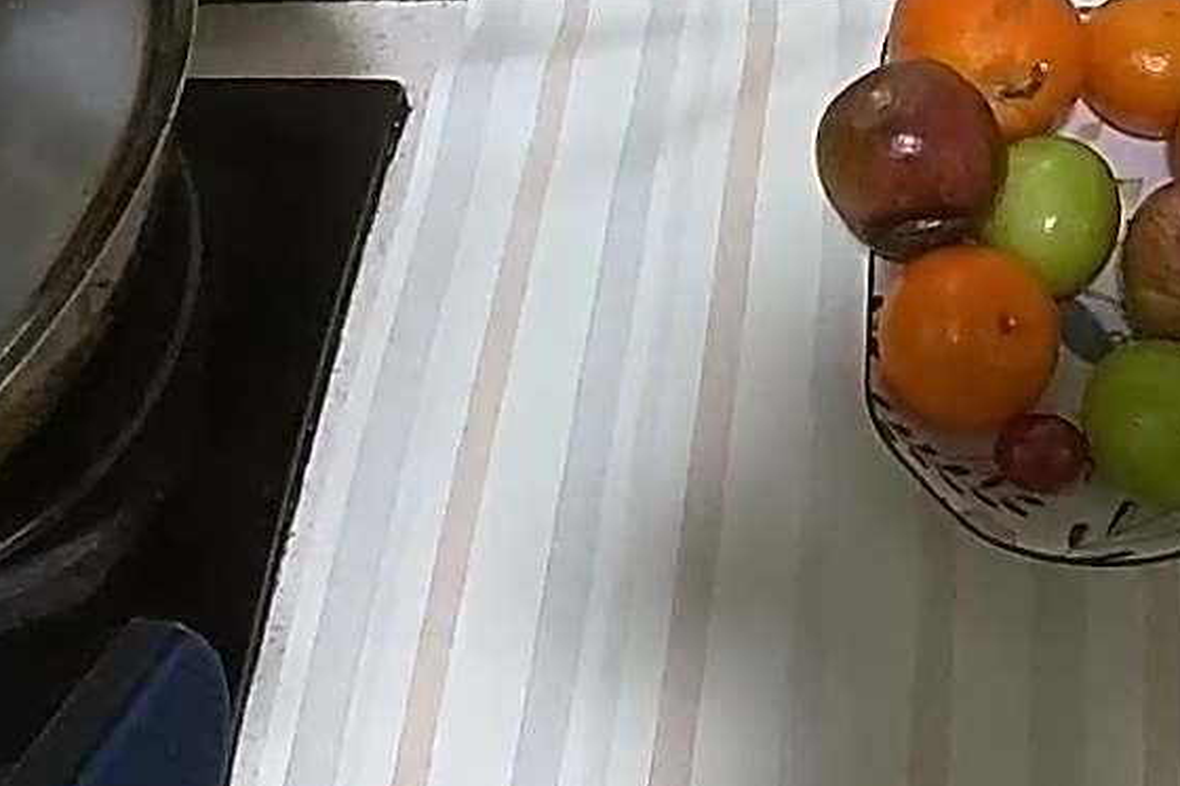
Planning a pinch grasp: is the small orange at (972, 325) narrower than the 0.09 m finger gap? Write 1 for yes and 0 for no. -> 1
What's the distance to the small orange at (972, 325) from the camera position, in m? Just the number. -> 0.417
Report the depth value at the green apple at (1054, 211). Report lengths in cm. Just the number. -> 44.9
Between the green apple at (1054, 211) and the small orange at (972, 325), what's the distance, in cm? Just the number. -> 6.1
